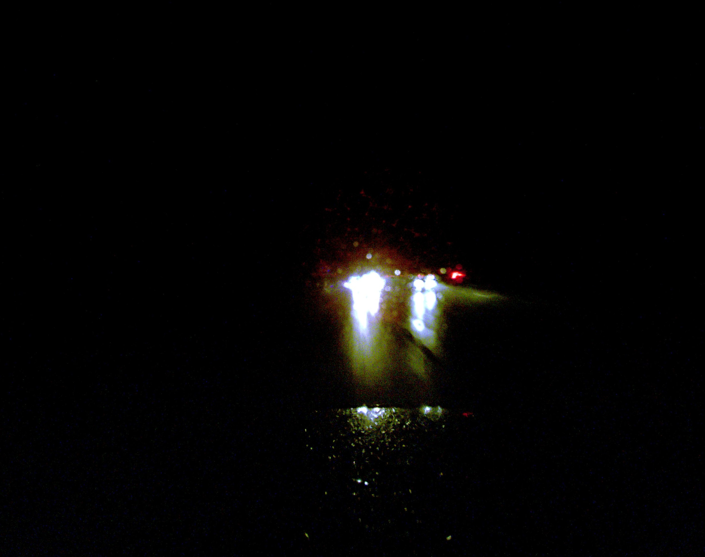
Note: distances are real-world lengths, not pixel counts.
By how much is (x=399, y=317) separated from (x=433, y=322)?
4.89ft

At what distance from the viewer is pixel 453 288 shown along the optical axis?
24.8 metres

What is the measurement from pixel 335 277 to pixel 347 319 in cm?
5661

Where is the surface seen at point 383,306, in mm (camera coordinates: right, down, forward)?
(1568, 1382, 13291)

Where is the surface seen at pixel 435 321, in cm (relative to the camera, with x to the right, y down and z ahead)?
(292, 144, 888)

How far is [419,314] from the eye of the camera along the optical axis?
10.4 m

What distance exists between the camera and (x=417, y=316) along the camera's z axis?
1014cm

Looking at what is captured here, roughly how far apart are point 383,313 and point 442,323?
10.3ft

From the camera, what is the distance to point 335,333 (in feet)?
24.4

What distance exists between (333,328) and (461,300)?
10640 mm

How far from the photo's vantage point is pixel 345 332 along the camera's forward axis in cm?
750

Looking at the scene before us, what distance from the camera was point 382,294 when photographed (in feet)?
74.3

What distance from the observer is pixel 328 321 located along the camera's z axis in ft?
31.0

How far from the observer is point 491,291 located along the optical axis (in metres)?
18.5

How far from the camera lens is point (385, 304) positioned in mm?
14464

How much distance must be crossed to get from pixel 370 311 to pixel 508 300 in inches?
374

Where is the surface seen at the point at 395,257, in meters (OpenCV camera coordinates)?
(0.46, -0.27, 2.80)
